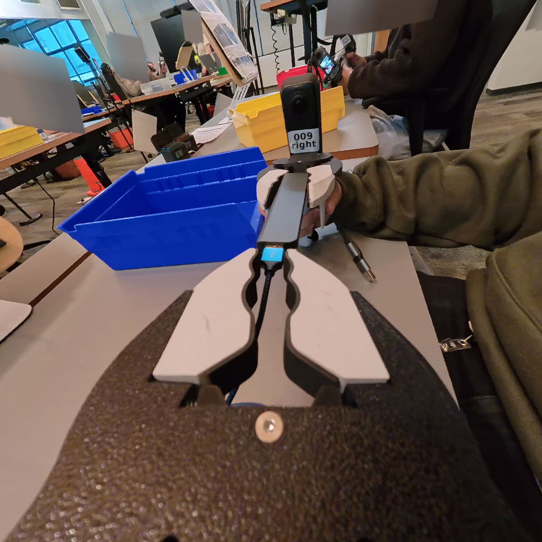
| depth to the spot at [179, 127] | 31.3 in |
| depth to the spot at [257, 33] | 178.3 in |
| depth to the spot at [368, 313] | 3.3 in |
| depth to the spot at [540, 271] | 7.6 in |
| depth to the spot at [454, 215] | 11.7 in |
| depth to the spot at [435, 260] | 47.4 in |
